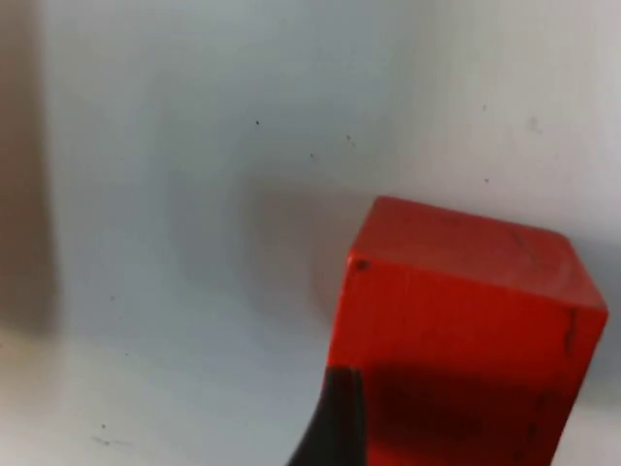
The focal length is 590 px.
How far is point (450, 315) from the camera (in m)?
0.114
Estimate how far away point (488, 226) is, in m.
0.144
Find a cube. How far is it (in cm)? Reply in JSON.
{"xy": [466, 321], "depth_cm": 11.3}
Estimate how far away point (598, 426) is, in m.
0.159
